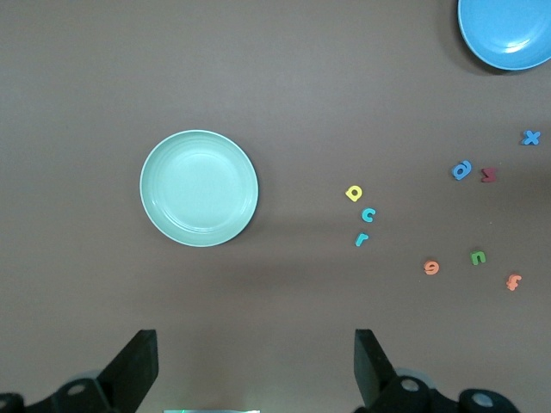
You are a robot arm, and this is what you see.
To pick up the green plate at 198,180, how wide is it across?
(a) 163.2 centimeters (b) 39.8 centimeters (c) 19.6 centimeters (d) 80.6 centimeters
=> (c) 19.6 centimeters
